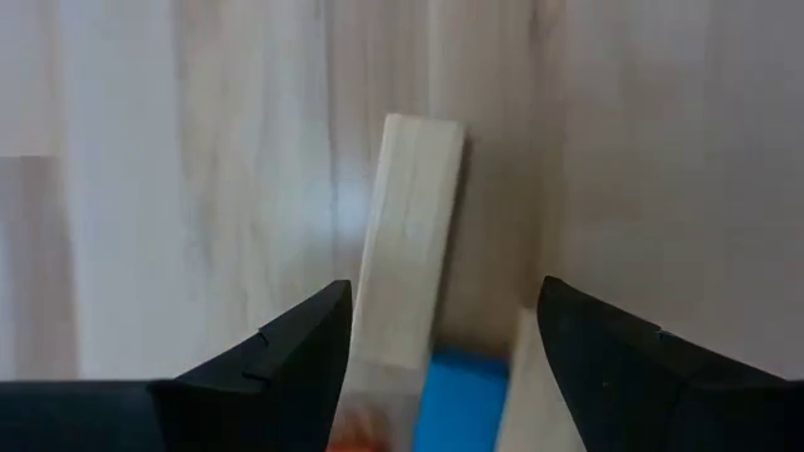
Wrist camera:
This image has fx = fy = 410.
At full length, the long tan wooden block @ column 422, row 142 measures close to 8.2 cm.
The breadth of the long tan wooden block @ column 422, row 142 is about 2.6 cm.
